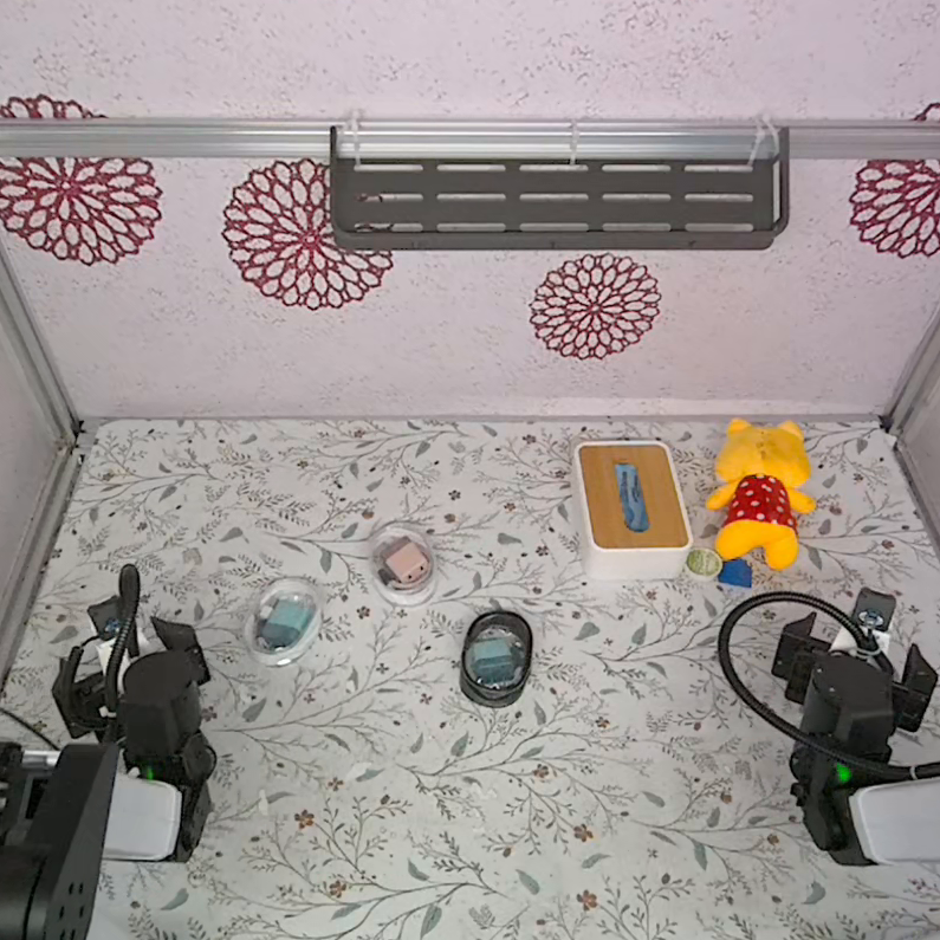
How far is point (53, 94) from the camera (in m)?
0.920
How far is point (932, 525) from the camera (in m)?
1.187
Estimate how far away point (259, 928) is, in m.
0.819
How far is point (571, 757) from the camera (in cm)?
92.7
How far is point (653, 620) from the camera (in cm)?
103.9
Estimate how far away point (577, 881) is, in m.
0.852
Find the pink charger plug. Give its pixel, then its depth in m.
(406, 559), 1.060 m
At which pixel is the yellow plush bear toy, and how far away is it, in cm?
(764, 498), 106.2 cm
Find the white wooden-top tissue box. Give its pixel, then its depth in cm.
(631, 507), 110.4 cm
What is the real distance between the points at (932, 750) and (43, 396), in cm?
117.5
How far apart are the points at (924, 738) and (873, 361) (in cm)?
52.6
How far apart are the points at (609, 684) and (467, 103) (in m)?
0.648
